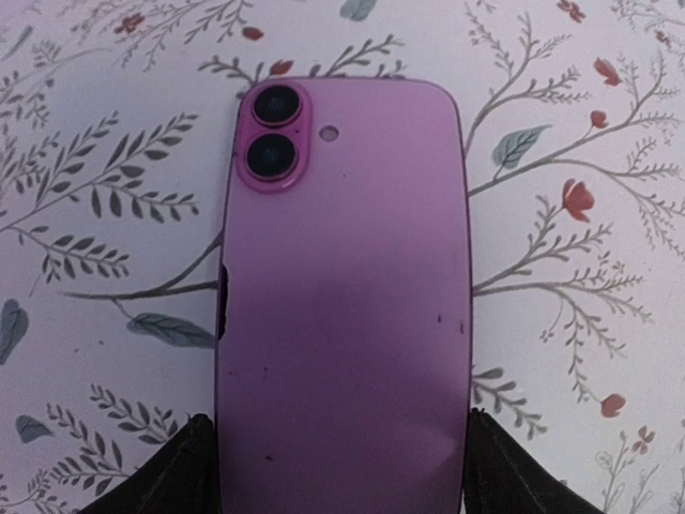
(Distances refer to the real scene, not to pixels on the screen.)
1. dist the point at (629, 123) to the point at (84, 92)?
235 mm.
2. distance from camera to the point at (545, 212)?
108 mm.
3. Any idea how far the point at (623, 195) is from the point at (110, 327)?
190 mm.
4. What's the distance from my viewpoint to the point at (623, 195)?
110 mm.
